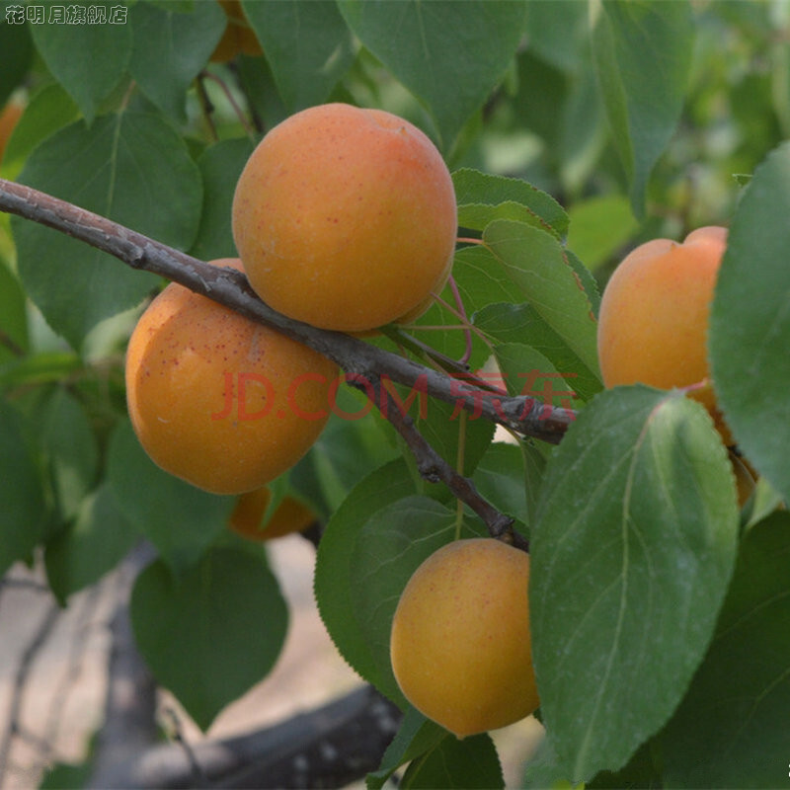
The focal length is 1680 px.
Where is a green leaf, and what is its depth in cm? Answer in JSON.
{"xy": [628, 570], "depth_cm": 32.5}
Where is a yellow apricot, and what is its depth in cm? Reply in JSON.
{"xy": [222, 393], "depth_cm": 38.6}
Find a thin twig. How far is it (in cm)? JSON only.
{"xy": [443, 469], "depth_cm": 38.9}
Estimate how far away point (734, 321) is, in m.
0.304
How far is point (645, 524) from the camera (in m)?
0.324
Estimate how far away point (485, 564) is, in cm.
37.5
